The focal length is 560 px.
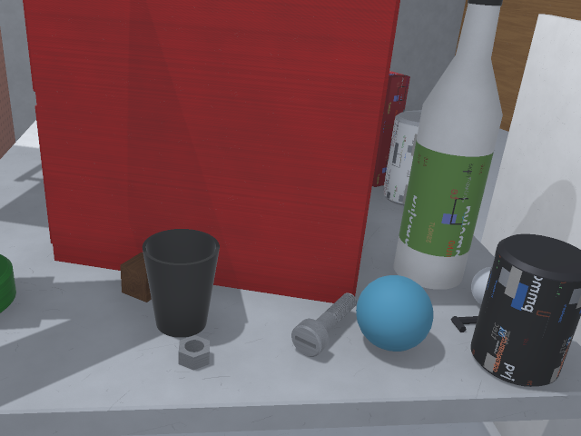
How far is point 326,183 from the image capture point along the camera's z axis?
1.710 ft

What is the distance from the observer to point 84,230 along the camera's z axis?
580 millimetres

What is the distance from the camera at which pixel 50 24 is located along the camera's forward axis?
495 millimetres

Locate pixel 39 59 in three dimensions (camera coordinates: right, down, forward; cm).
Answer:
(-23.2, -14.6, 50.9)

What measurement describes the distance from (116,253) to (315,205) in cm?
21.9

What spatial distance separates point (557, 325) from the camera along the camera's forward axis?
0.455m

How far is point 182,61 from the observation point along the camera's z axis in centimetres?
49.2

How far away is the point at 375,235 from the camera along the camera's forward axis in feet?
2.366

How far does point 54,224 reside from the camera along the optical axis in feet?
1.910

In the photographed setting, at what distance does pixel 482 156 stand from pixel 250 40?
250mm

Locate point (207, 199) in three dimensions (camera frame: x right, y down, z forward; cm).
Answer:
(-8.1, -1.8, 54.5)

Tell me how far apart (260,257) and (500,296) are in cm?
22.3

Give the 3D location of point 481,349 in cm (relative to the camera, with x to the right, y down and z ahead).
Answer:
(16.4, 11.3, 49.6)

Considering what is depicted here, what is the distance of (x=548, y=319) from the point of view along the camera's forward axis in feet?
1.482

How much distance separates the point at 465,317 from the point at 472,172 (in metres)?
0.141

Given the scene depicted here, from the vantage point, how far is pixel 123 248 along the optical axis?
1.909 feet

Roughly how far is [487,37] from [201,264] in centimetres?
33.1
